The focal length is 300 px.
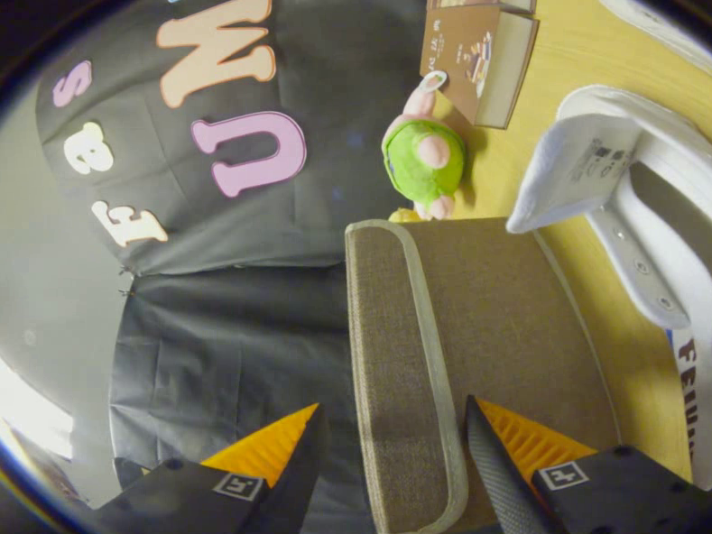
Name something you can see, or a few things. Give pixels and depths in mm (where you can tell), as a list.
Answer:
- brown fabric storage box [507, 316]: 172 mm
- wooden table [588, 54]
- black cloth wall [245, 316]: 967 mm

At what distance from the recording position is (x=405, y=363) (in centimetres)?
15.1

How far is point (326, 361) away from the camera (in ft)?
2.713

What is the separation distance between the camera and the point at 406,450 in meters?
0.117

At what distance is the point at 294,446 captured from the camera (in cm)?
9.5

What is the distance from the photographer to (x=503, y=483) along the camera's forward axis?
6.4 cm

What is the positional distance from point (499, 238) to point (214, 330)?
98.9cm

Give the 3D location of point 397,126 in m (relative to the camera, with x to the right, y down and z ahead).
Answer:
(0.049, -0.221, 0.359)

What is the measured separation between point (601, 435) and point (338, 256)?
3.387 feet

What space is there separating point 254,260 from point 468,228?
101.4cm

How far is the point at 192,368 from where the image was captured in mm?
850

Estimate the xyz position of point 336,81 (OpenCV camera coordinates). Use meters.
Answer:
(-0.068, -0.519, 0.585)

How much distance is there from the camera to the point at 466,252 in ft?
0.696

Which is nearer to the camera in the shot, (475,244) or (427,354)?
(427,354)

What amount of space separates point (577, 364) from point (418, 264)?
13.8 centimetres

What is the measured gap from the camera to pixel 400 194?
87.5 centimetres

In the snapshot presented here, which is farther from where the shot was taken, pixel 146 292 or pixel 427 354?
pixel 146 292

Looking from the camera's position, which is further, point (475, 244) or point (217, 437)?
point (217, 437)
